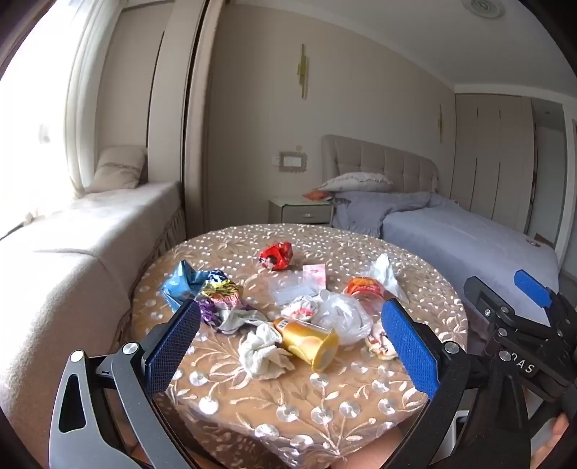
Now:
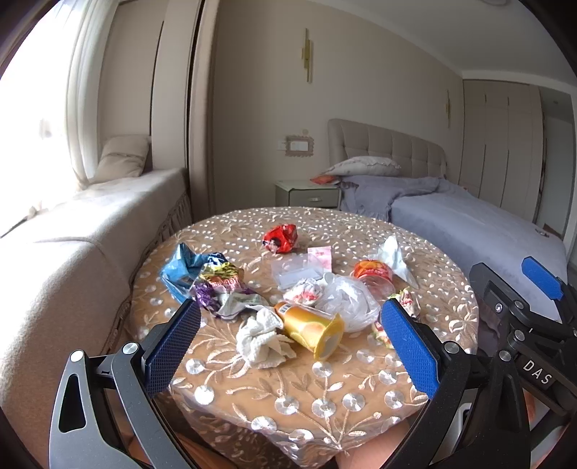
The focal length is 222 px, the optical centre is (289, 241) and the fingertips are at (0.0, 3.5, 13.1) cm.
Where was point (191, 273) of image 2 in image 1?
[193, 289]
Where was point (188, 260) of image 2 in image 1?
[189, 276]
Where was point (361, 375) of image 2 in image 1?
[356, 384]
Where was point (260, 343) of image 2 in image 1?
[262, 356]
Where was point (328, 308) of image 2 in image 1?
[324, 323]
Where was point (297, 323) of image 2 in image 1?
[295, 338]
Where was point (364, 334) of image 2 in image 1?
[357, 347]
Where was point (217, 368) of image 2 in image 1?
[220, 380]
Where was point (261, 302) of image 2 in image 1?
[260, 318]
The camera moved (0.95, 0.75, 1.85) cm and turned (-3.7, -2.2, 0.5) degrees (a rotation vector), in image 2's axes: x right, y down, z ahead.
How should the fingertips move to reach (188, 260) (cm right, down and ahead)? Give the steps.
Same point in image 1: (189, 276)
Lens distortion: small
With the camera's turn undone = (189, 276) rotated by (3.7, 2.2, -0.5) degrees = (200, 262)
Disparity in x = 200 - 188 = 12 px
Pixels from centre = 200 - 289 = -89 px
Depth = (focal length · move right - pixels from centre · move ahead) / disparity = (222 · 0.95 - (-89) · 1.85) / 12 = (210.9 - (-164.65)) / 12 = 375.55 / 12 = 31.3 cm
Right of the camera ≈ -15.5 cm
Down from the camera ≈ 2.9 cm
Offset = (right, down, depth) - fingertips = (-15.5, 2.9, 31.3) - (0.0, 3.5, 13.1) = (-15.5, -0.6, 18.2) cm
Between the fingers? no
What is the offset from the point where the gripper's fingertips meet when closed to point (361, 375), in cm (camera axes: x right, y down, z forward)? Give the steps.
Same point in image 1: (356, 384)
Lens distortion: too large to triangulate
Depth by eye ≈ 21.6 cm
Right of the camera ≈ 8.3 cm
Down from the camera ≈ 15.6 cm
Offset = (right, down, depth) - fingertips = (8.3, 15.6, 21.6) - (0.0, 3.5, 13.1) = (8.3, 12.1, 8.5) cm
Between the fingers? no
